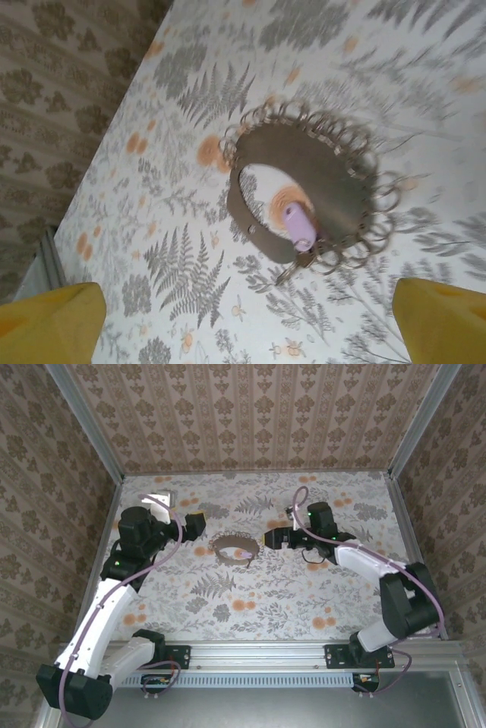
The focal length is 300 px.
The separation between the fingertips and the lilac tag at (297,224) measures 0.16 meters.
